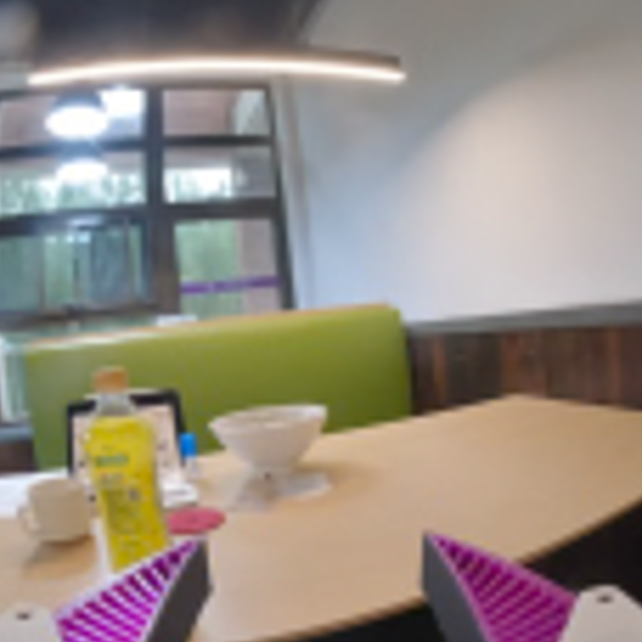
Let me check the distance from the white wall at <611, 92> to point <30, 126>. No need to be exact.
358 cm.
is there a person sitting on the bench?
no, nobody is sitting there.
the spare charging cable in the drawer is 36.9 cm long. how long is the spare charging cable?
the spare charging cable is 36.9 cm long.
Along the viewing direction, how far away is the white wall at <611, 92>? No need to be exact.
93 cm.
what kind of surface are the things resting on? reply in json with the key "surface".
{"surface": "wooden table"}
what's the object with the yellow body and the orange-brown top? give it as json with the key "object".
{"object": "bottle"}
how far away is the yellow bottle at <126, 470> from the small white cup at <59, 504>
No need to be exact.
24 cm.
